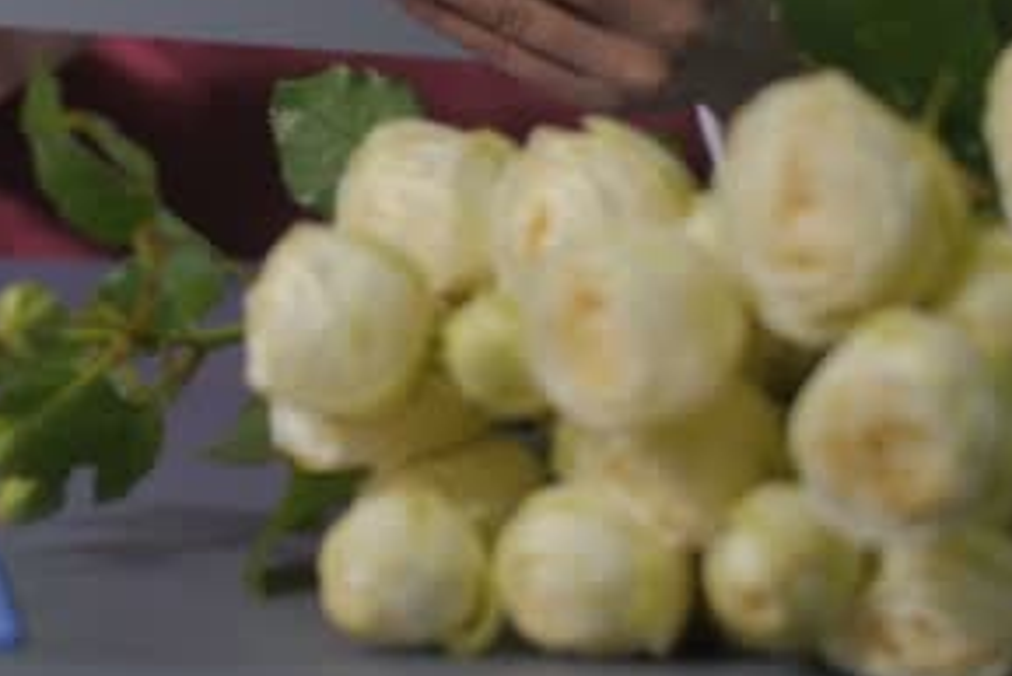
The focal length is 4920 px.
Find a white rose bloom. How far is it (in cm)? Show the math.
Position in the image: (835, 208)
Opposite edges: (768, 89), (891, 306)
Size in the image = √((891 − 768)² + (306 − 89)²) = 249 px
Real size ≈ 5.0 cm
Depth = focal length × real size / size in the image = 4920 × 5.0 / 249 = 98.8 cm
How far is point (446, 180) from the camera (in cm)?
104.6
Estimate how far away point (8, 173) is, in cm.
171.7
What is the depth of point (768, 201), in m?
0.98
